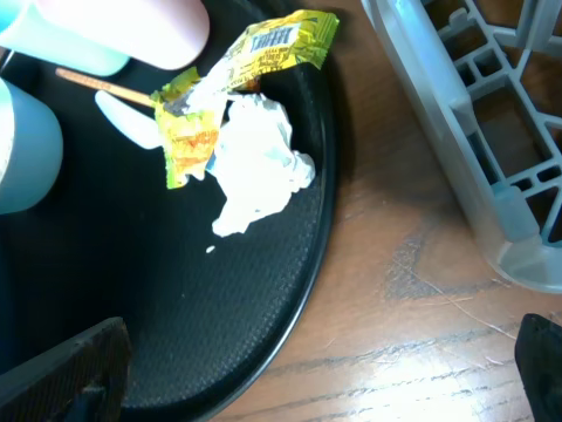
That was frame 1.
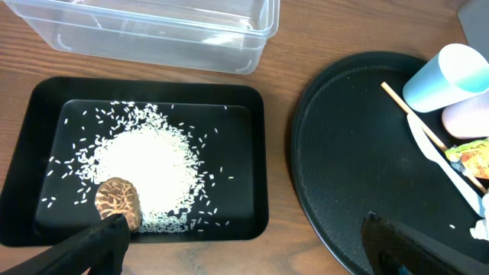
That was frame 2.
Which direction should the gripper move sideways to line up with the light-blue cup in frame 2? Right.
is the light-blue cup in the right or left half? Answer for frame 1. Left.
